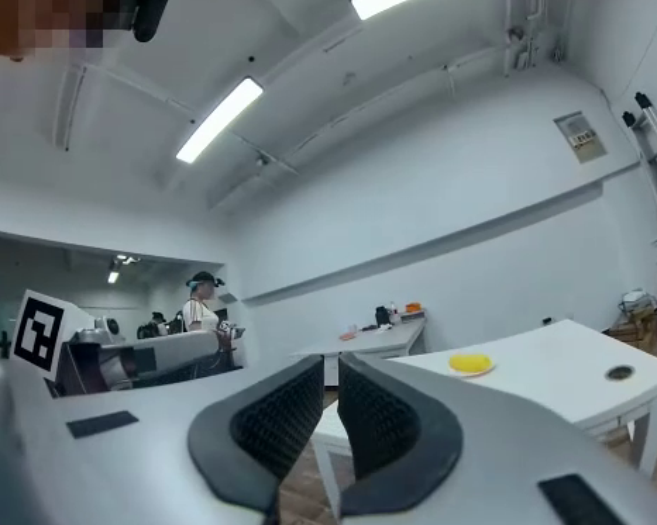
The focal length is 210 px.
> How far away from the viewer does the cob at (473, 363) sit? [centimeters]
It's 53.5cm away.
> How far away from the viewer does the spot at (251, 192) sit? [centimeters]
It's 321.1cm away.
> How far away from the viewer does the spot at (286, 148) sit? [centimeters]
It's 262.8cm away.
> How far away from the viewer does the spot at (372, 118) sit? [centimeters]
It's 223.1cm away.
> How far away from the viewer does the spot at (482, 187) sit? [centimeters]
It's 171.3cm away.
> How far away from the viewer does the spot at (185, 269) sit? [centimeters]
It's 442.2cm away.
